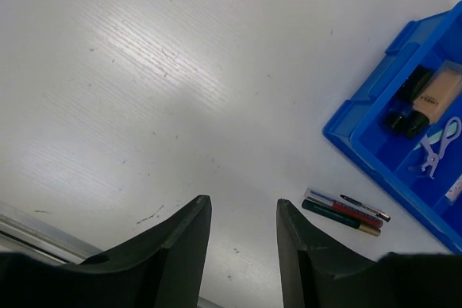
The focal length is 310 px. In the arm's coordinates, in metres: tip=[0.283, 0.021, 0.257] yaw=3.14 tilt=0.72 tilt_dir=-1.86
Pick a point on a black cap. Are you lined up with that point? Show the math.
Black cap: pixel (417, 123)
Going straight down, the gripper lands at: (201, 143)
Offset right in the picture ≈ 0.246 m
Offset up in the picture ≈ 0.026 m
Picture right, in the arm's axes = (cos(yaw), sin(yaw)) = (cos(3.14), sin(3.14)) = (-1.000, 0.002)
Picture up, in the arm's axes = (-sin(yaw), cos(yaw)) = (-0.002, -1.000)
Move = offset right × picture right + offset up × picture up = 0.246 × (-1.000, 0.002) + 0.026 × (-0.002, -1.000) = (-0.246, -0.026) m
Goal = tip + move = (0.283, 0.021) + (-0.246, -0.026) = (0.037, -0.005) m
Length of the move = √((-0.246)² + (-0.026)²) = 0.247 m
Lined up (within 0.02 m)? 0.247 ≥ 0.02, so no
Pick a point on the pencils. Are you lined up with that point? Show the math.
Pencils: pixel (345, 211)
Going straight down, the gripper lands at: (201, 143)
Offset right in the picture ≈ 0.197 m
Offset up in the picture ≈ -0.100 m
Picture right, in the arm's axes = (cos(yaw), sin(yaw)) = (cos(3.14), sin(3.14)) = (-1.000, 0.002)
Picture up, in the arm's axes = (-sin(yaw), cos(yaw)) = (-0.002, -1.000)
Move = offset right × picture right + offset up × picture up = 0.197 × (-1.000, 0.002) + (-0.100) × (-0.002, -1.000) = (-0.197, 0.100) m
Goal = tip + move = (0.283, 0.021) + (-0.197, 0.100) = (0.086, 0.121) m
Length of the move = √((-0.197)² + 0.100²) = 0.221 m
Lined up (within 0.02 m)? 0.221 ≥ 0.02, so no
